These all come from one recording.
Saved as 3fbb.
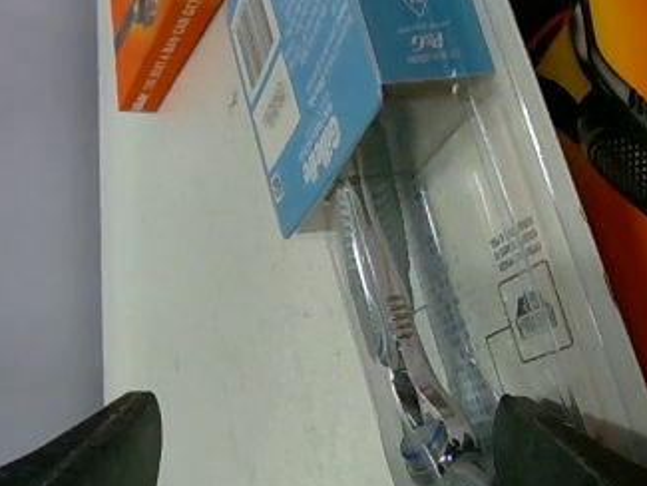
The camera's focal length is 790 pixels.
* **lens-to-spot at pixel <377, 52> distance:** 0.140m
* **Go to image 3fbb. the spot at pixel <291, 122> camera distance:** 0.183m
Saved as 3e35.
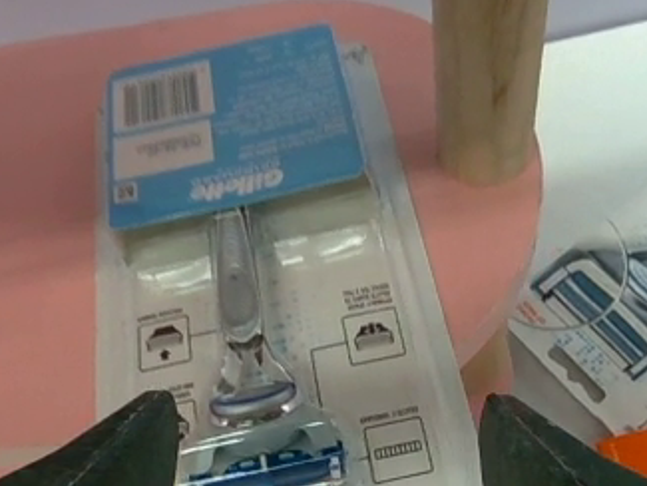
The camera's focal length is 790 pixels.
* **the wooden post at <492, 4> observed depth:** 0.193m
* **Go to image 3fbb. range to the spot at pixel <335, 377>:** 0.289m
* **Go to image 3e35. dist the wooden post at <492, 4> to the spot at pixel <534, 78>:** 0.034m
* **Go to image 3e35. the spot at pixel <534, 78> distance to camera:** 0.220m
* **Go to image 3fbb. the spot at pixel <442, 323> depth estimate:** 0.165m
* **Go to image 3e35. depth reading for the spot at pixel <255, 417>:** 0.201m
